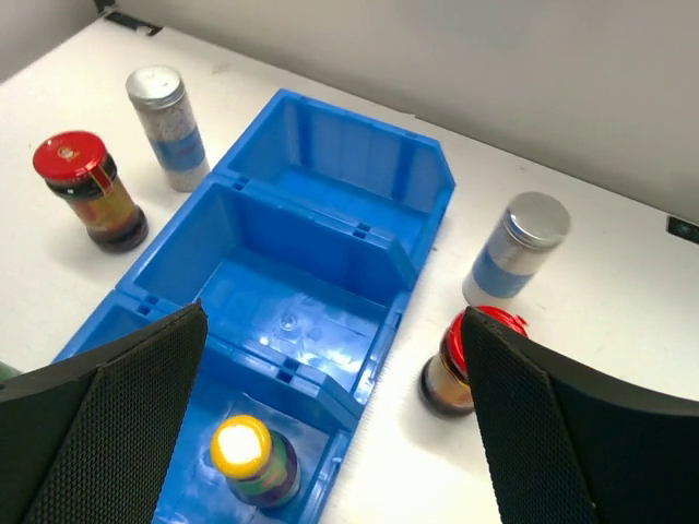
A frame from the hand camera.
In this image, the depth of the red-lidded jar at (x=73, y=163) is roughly 16.1 inches.
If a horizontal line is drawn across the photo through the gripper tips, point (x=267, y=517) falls below it.
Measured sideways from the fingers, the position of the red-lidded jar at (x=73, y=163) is 10.3 inches to the left.
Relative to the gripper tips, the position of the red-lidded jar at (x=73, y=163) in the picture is higher.
